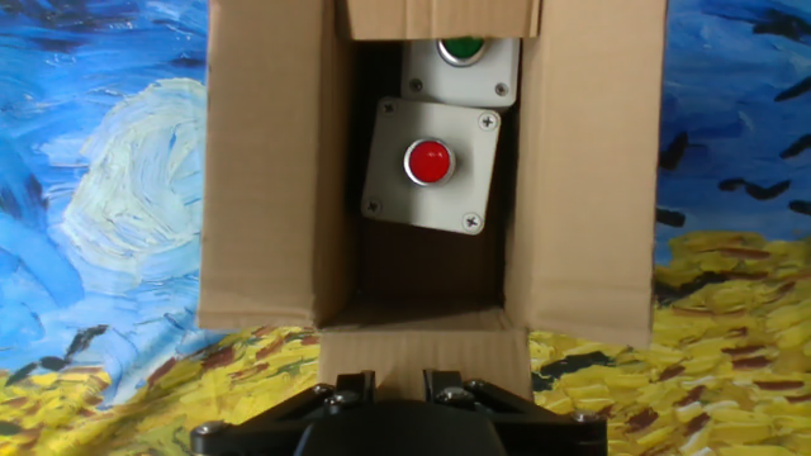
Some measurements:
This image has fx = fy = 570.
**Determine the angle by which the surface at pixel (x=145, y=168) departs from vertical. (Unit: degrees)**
90

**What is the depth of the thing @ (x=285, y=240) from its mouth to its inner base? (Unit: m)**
0.156

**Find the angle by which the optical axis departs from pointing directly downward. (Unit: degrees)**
4

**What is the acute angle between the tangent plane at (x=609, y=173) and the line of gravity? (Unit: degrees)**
57

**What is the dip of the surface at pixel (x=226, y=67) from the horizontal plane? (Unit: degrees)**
17

